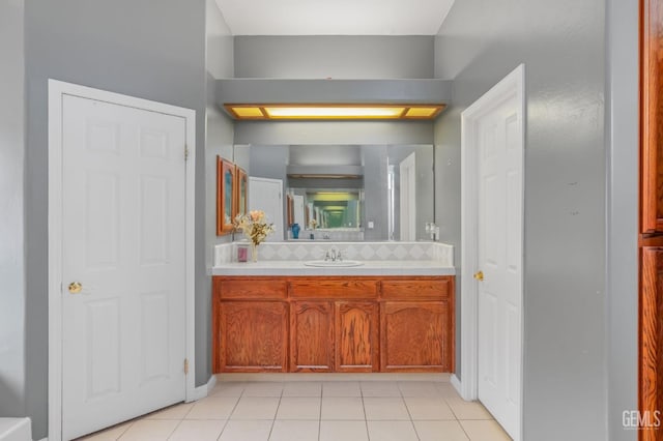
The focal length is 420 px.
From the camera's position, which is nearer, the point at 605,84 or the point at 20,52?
the point at 605,84

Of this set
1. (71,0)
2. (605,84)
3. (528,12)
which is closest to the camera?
(605,84)

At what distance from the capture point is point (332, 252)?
3664 millimetres

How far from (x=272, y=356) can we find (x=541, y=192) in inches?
90.4

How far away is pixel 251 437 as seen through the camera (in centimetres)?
248

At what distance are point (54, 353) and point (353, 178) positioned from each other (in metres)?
2.64

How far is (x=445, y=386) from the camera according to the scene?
3258 mm

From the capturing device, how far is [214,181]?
330 cm

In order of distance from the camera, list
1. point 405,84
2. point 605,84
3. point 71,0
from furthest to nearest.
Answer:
point 405,84 > point 71,0 > point 605,84

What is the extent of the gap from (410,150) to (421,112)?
1.25ft

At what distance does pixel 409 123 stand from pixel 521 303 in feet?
7.46

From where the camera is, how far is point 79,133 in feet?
8.02

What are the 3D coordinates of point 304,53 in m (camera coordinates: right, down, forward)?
(-0.26, -1.56, 3.92)

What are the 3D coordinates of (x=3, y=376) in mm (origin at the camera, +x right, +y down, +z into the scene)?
(-1708, 812, 2191)

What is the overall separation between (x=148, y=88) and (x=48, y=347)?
1658 mm

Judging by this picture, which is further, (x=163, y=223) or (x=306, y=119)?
(x=306, y=119)

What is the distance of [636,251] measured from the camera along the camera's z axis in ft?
4.40

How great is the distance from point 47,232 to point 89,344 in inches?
27.8

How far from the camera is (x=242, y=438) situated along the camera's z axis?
2.47 meters

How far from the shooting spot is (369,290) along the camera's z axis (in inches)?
129

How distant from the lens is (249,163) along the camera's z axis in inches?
155

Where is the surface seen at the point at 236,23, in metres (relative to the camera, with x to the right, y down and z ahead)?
(-0.82, -1.71, 3.64)

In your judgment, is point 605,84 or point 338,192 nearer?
point 605,84
